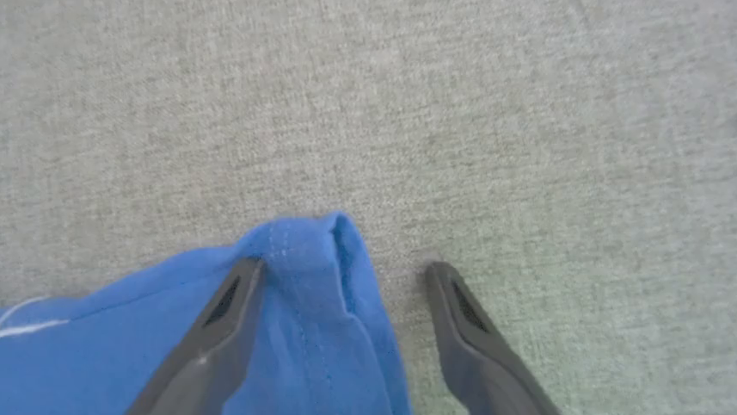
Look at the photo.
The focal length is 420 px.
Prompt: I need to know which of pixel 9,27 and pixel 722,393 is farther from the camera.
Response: pixel 9,27

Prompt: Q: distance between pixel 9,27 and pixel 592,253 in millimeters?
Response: 168

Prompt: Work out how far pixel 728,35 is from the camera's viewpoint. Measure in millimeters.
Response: 103

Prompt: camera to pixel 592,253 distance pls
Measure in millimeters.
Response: 96

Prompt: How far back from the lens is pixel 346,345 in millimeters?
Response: 95

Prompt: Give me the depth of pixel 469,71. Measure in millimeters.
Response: 104

